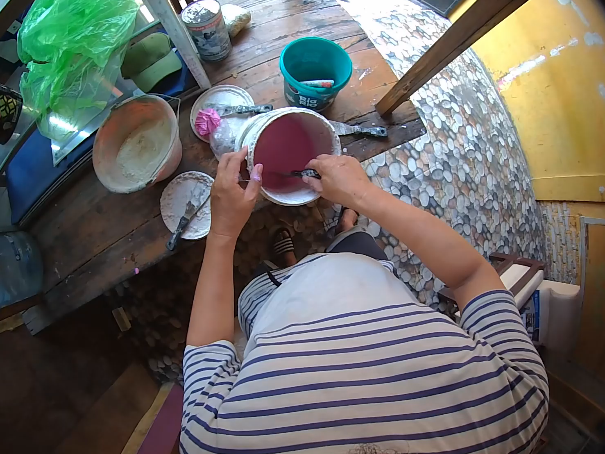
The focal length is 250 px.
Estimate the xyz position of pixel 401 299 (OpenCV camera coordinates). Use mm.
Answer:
(134, 95, 311)

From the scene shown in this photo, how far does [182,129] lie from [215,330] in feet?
1.75

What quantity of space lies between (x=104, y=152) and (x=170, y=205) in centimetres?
24.0

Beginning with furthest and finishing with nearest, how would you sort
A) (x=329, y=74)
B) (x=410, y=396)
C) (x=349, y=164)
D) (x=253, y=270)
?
(x=253, y=270) > (x=329, y=74) > (x=349, y=164) > (x=410, y=396)

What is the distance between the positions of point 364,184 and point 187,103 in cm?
53.1

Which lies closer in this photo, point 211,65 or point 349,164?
point 349,164

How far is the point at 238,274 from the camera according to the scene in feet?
4.51

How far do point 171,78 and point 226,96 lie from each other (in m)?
0.18

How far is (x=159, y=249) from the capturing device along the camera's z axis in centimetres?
62.6

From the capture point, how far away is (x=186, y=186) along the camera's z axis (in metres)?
0.62

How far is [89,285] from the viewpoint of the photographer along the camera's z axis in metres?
0.60

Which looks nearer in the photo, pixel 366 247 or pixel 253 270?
pixel 366 247

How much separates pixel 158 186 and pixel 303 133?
16.39 inches

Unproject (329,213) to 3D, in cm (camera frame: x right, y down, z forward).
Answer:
(15.2, -7.6, 139.2)

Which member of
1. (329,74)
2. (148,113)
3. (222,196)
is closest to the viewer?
(222,196)

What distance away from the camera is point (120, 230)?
0.61 meters

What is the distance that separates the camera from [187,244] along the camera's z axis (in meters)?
0.65

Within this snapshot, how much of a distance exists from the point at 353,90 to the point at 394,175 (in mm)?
855

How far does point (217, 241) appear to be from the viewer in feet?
1.28

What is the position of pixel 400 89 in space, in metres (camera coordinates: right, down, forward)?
(0.242, -0.329, 0.507)

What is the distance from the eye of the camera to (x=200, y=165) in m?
0.62

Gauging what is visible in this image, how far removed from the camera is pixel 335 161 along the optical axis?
1.384ft

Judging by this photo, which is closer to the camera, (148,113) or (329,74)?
(148,113)
